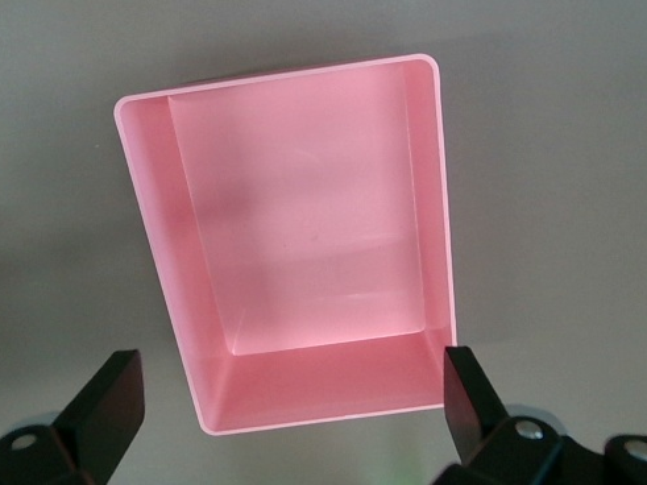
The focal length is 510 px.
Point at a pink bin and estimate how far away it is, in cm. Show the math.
Position in the image: (290, 187)
Edges: (274, 74), (318, 420)
Apparent span = sqrt((318 - 274)^2 + (420 - 74)^2) = 349 px
Actual span: about 32.3 cm
Distance = focal length * actual span / apparent span = 510 * 32.3 / 349 = 47.2 cm
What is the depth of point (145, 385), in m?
0.567
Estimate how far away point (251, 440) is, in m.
0.595
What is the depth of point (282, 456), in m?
0.604
